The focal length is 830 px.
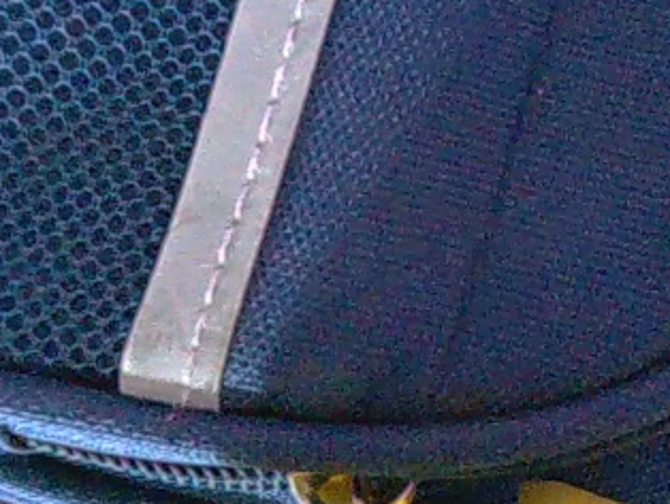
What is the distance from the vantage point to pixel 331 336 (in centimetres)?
7.9

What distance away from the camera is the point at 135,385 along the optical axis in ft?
0.27

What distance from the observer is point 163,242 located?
0.08m

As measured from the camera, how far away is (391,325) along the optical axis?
0.261 feet

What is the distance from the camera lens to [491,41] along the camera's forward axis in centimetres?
7.9

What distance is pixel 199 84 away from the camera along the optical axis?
3.25 inches

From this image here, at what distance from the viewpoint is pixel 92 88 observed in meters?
0.09

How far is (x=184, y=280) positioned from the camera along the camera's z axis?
8.1cm

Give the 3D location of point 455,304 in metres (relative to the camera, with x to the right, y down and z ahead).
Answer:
(0.012, 0.005, 0.081)

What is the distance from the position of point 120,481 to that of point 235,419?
26mm

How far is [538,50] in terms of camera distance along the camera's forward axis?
0.263 ft

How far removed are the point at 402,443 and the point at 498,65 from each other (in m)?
0.04

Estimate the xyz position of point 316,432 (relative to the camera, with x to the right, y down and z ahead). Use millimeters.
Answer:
(-1, 16, 78)

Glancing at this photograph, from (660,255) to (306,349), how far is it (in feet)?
0.12

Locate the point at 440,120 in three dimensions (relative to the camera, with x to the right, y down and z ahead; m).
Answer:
(0.010, -0.013, 0.079)

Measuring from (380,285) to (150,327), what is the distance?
2.2 cm

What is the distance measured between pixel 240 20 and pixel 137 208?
0.069 feet
